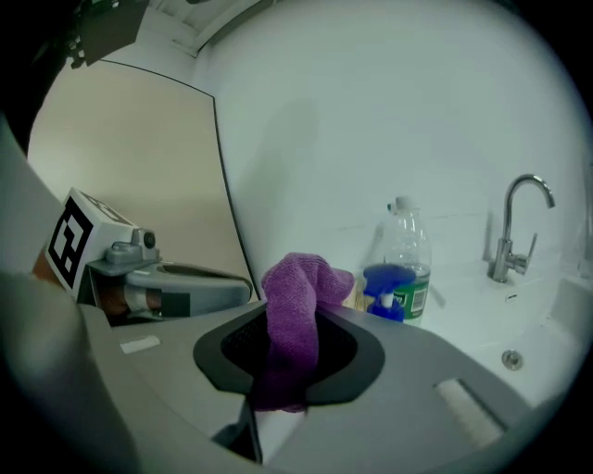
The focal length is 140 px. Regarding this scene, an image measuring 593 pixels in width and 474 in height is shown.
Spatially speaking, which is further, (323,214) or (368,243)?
(323,214)

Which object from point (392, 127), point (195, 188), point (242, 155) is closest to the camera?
point (392, 127)

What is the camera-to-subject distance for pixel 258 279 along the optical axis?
1.771 feet

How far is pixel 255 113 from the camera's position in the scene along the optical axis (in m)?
0.451

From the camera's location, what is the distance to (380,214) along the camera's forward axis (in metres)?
0.331

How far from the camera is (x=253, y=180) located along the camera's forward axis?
49.2 centimetres

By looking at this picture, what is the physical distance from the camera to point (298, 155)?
0.404 meters

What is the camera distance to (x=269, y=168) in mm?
456

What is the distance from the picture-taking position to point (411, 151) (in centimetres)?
26.7

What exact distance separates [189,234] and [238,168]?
12.53 inches

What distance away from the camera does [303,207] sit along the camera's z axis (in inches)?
16.62

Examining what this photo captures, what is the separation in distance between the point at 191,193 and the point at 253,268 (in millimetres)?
370

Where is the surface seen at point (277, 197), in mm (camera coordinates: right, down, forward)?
(-63, -125, 457)

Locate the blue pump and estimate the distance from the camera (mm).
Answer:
(395, 281), 75 mm

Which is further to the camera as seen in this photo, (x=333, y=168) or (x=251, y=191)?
(x=251, y=191)

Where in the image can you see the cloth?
(296,278)

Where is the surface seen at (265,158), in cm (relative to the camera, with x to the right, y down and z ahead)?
(-11.0, -27.3, 45.8)

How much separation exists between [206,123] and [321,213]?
723 millimetres

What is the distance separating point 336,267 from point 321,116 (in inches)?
18.37

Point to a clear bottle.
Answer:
(405, 242)
